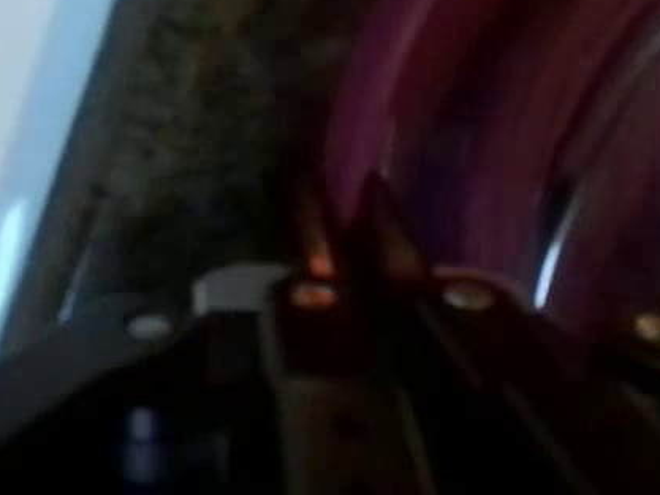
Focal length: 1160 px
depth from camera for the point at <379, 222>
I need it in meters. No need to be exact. From the lens, the point at <379, 222> is about 0.15 meters away.
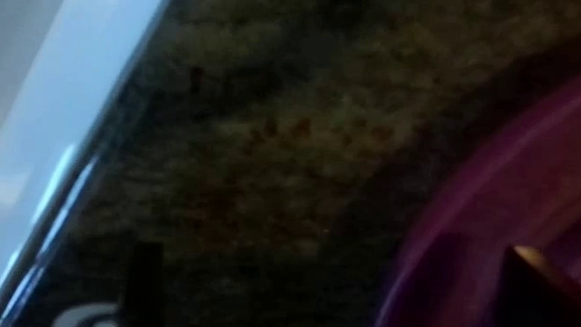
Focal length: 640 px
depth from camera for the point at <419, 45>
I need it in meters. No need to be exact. From the lens, the point at <419, 45> is about 0.15 meters away.
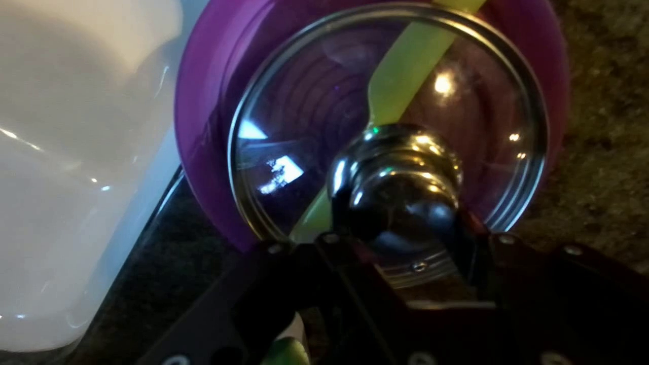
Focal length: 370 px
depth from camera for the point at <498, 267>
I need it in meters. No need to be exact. From the lens, the point at <498, 267> is about 0.10 meters away.
